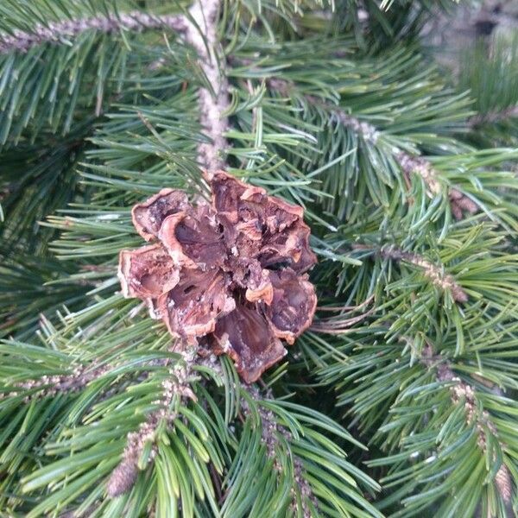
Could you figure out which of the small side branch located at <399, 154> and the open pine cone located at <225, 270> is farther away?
the small side branch

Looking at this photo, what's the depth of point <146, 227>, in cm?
23.1cm

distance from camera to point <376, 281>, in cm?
24.8cm

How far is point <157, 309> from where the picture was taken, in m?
0.228m

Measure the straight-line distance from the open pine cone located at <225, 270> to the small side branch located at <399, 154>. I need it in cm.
8.1cm

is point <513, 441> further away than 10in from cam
no

